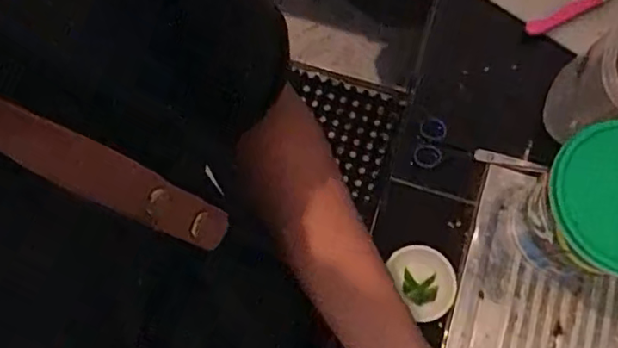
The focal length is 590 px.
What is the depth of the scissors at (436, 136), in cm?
69.5
